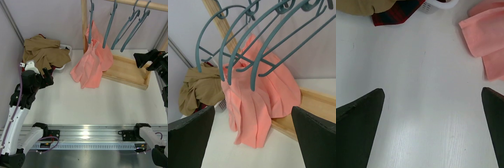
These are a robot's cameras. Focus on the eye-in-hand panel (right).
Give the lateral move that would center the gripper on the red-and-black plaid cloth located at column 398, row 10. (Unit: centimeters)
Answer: left: 6.6
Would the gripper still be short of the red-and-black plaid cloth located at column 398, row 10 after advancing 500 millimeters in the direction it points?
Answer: Nope
